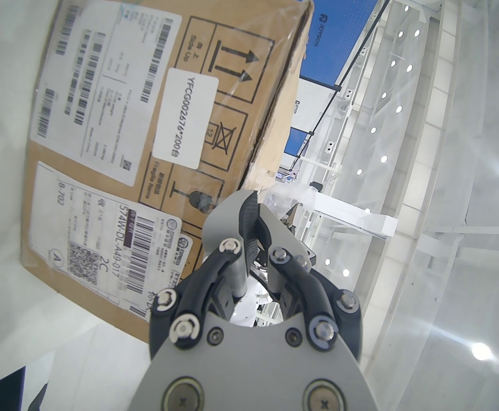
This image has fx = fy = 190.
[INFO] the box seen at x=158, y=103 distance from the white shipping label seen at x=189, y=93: 0.8 inches
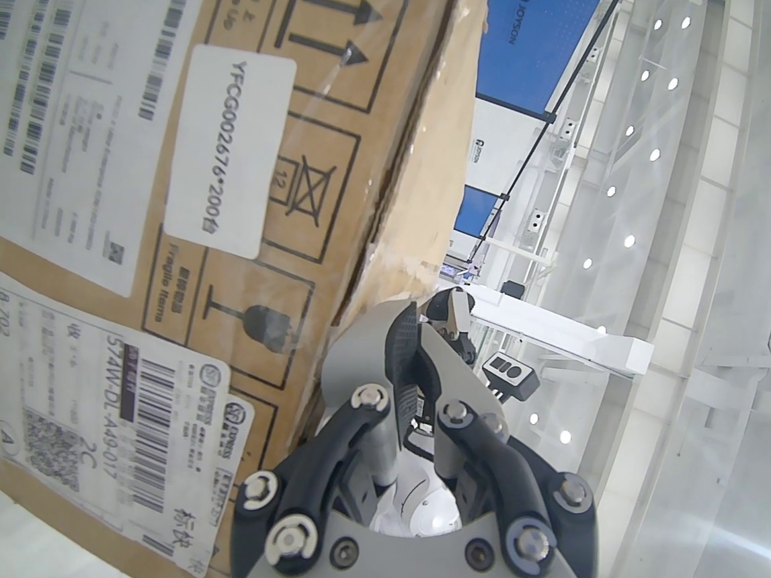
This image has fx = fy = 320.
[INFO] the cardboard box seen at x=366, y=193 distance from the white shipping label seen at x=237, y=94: 1.6 inches
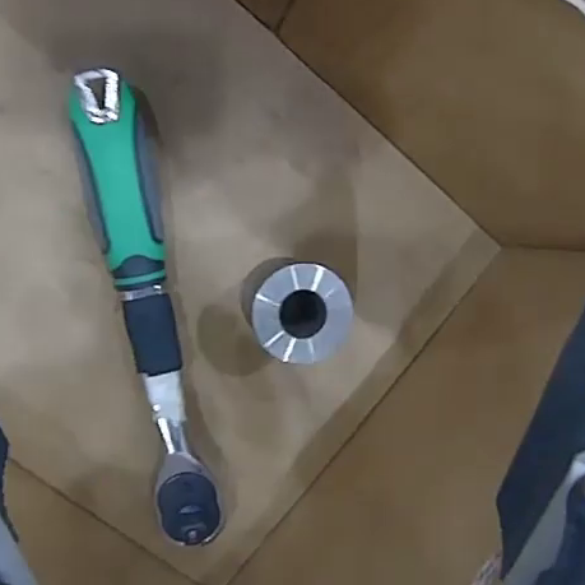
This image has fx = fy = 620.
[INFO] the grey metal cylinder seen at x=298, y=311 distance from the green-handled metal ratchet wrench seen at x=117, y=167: 3.6 inches
